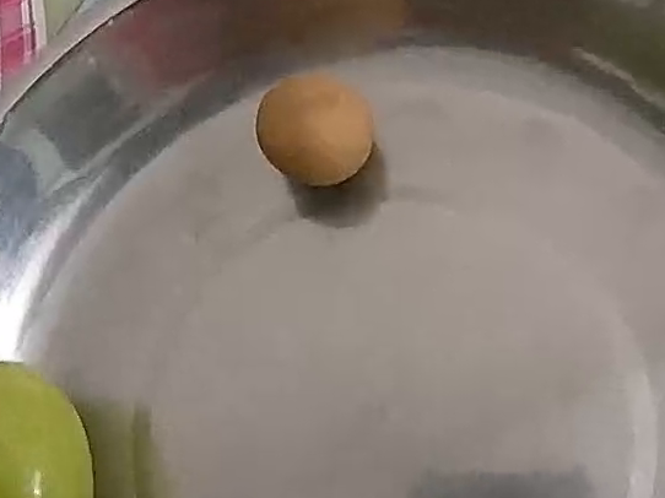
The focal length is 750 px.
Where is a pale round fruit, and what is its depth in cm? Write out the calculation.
Position in the image: (315, 125)
Edges: (255, 130), (373, 130)
Size in pixels = 373 − 255 = 118 px
Actual size ≈ 2.5 cm
Depth = focal length × actual size / size in pixels = 750 × 2.5 / 118 = 15.9 cm
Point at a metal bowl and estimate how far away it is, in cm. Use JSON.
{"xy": [459, 442], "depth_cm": 15.3}
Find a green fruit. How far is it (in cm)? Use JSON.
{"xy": [3, 453], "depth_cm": 12.8}
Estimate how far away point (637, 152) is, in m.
0.16
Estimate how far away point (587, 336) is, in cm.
15.5
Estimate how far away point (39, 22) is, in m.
0.19
